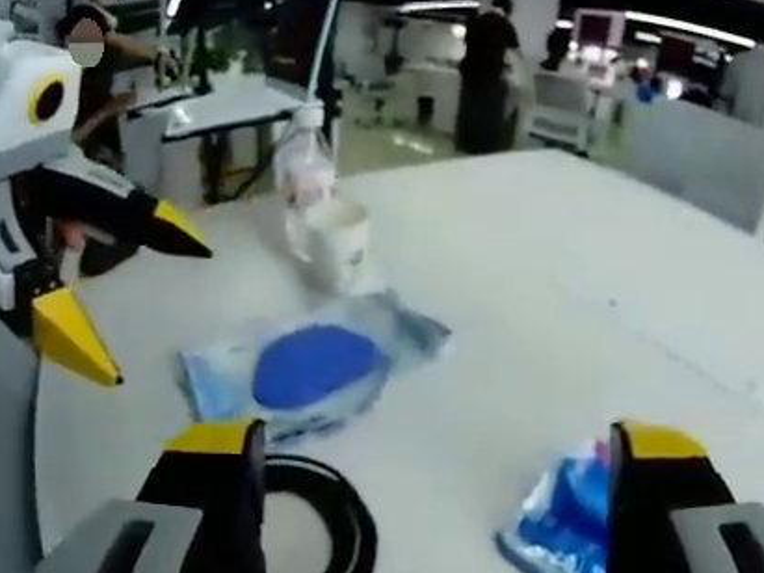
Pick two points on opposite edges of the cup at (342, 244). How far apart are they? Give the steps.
Physical size ≈ 5.7 cm
Edges: (309, 244), (367, 244)
Size in pixels = 367 - 309 = 58 px
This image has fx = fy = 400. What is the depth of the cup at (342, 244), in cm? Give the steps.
Distance from the camera = focal length × physical size / size in pixels = 400 × 5.7 / 58 = 39.3 cm
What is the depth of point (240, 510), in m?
0.064
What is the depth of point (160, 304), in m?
0.353
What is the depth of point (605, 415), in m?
0.285
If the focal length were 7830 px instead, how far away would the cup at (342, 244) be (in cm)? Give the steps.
Distance from the camera = focal length × physical size / size in pixels = 7830 × 5.7 / 58 = 769.5 cm
